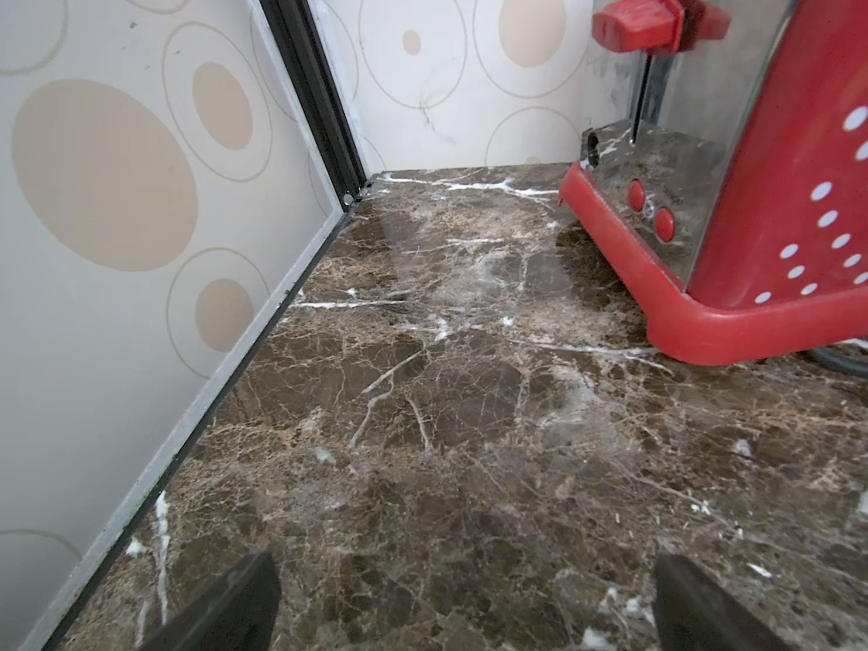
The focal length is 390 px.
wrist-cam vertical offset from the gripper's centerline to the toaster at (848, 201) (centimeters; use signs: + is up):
7
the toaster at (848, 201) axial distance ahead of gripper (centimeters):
9
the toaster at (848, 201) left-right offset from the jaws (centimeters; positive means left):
-14
